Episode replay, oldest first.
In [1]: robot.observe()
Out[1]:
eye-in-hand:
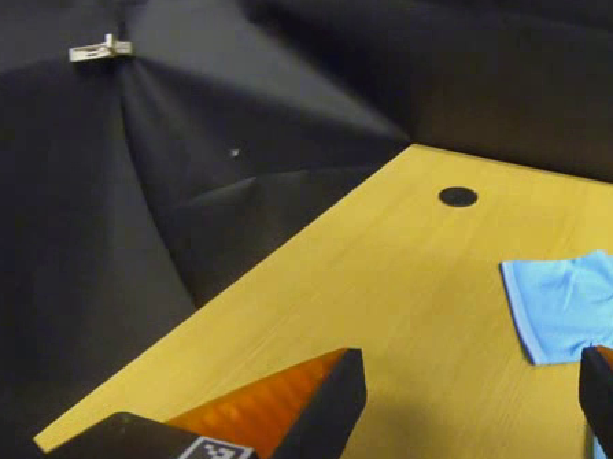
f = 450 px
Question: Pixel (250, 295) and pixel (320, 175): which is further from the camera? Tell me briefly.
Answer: That's pixel (320, 175).

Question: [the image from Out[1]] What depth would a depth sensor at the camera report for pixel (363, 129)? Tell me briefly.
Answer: About 67.6 centimetres from the camera.

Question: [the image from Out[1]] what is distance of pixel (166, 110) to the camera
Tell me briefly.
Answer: I'd say 64.6 centimetres.

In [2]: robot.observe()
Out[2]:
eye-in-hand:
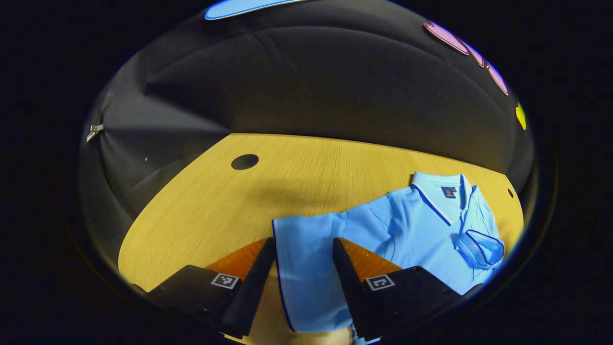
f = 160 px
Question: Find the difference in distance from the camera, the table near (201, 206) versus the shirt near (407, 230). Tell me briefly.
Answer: Something like 2.9 centimetres.

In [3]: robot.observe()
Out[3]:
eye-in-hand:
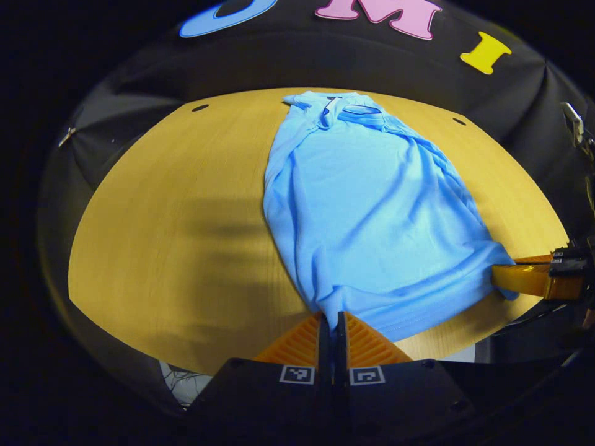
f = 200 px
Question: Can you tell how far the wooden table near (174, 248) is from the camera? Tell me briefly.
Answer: Looks like 18.4 centimetres.

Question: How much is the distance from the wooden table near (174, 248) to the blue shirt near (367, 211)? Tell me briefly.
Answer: Just about 21.0 centimetres.

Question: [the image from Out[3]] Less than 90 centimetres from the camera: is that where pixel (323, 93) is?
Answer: Yep

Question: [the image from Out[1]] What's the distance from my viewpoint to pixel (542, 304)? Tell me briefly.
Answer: It's roughly 37.0 centimetres from the lens.

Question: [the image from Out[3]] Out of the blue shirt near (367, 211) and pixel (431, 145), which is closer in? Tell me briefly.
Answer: The blue shirt near (367, 211) is nearer.

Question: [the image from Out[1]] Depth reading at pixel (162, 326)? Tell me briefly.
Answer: Roughly 77.0 centimetres from the viewpoint.

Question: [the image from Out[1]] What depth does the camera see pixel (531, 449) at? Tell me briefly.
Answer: Approximately 25.6 centimetres.

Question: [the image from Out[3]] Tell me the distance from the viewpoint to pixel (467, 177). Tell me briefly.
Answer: 23.8 centimetres.

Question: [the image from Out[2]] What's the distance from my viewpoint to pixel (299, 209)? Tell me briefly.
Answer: That's 17.9 centimetres.

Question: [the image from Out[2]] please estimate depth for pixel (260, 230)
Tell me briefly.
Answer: Its depth is about 15.2 centimetres.

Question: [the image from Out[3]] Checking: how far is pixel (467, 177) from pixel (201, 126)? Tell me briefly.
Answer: The distance is about 54.0 centimetres.

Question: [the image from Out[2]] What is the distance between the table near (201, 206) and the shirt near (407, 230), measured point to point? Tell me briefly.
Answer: Around 25.4 centimetres, point to point.

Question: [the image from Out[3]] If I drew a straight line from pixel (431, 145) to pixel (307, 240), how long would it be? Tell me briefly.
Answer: Approximately 27.9 centimetres.

